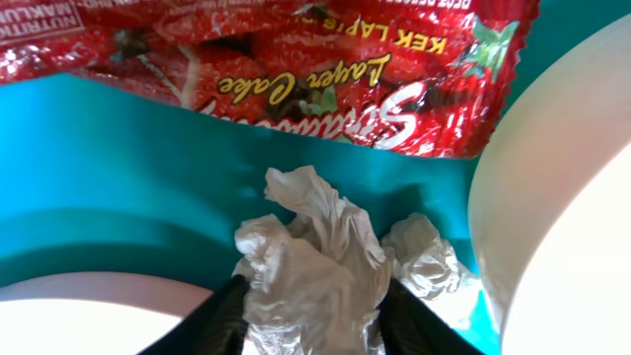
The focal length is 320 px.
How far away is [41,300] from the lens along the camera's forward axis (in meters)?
0.10

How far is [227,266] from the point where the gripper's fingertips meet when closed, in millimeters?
38

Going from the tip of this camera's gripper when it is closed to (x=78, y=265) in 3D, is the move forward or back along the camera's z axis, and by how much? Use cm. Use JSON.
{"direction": "forward", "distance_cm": 2.2}

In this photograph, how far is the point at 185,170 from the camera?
98 mm

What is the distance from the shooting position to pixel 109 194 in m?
0.10

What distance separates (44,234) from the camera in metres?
0.11

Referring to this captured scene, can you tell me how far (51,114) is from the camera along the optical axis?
8.9cm

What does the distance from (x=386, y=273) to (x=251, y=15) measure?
0.07m

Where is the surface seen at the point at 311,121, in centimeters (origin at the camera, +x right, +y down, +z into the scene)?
(-0.1, -1.3, 7.6)

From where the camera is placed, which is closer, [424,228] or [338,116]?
[338,116]

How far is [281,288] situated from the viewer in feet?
0.28

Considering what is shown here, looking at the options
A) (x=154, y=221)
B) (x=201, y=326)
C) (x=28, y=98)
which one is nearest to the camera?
(x=201, y=326)

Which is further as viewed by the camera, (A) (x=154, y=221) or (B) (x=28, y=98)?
(A) (x=154, y=221)

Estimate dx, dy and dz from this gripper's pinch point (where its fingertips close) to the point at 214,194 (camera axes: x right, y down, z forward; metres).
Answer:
(-0.032, -0.029, 0.007)

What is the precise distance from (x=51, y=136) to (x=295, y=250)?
3.09 inches

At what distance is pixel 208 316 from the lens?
0.220ft

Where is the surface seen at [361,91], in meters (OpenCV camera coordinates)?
(0.010, -0.020, 0.075)

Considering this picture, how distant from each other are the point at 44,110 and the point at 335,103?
0.268 ft

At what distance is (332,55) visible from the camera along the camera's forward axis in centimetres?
7.4

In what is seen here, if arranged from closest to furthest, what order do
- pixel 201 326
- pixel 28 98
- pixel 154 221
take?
pixel 201 326 → pixel 28 98 → pixel 154 221

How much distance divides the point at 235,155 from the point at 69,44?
0.05 metres

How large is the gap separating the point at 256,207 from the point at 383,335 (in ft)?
0.17

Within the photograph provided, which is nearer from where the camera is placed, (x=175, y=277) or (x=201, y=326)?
(x=201, y=326)

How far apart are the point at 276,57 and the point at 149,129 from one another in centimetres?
4.5

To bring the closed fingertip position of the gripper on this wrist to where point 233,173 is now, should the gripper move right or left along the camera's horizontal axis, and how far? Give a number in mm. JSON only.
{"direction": "left", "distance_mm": 25}

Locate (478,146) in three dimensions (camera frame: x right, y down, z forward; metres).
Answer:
(0.040, -0.008, 0.079)

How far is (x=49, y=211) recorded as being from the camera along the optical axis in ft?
0.35
